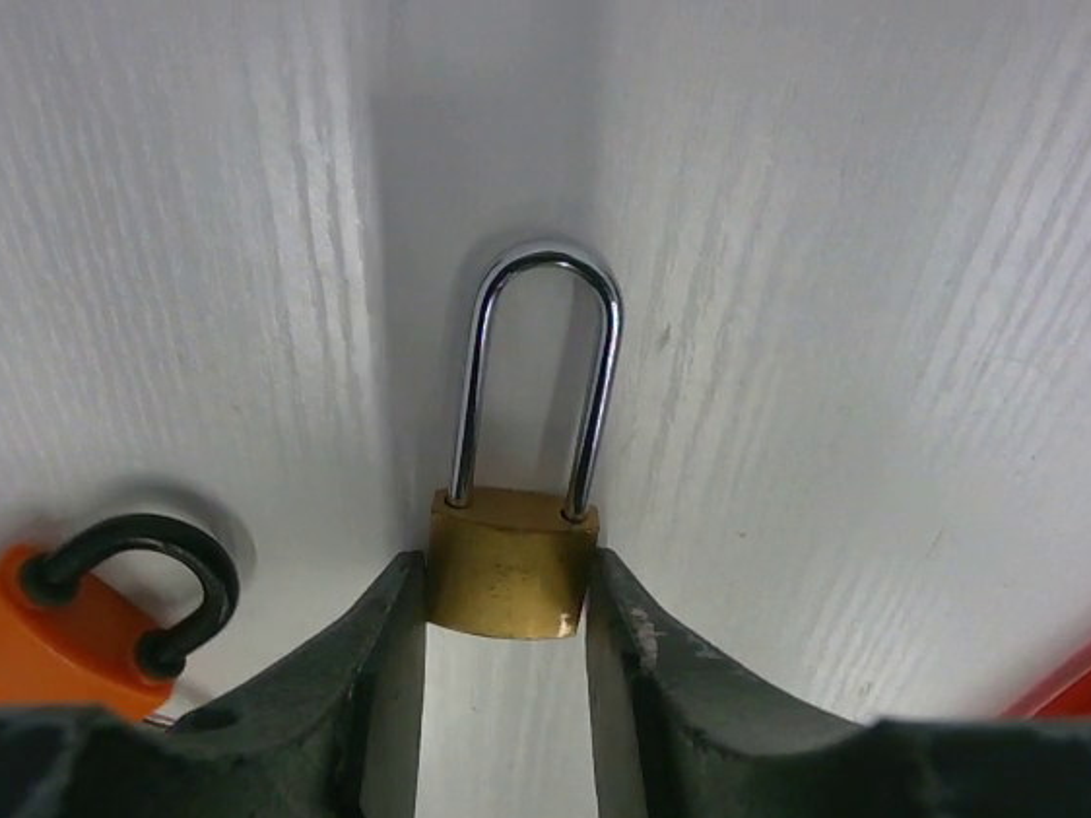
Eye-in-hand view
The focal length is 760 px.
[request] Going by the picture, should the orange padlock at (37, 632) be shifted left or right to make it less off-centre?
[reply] right
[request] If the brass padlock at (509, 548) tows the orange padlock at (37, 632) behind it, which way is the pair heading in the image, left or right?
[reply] right
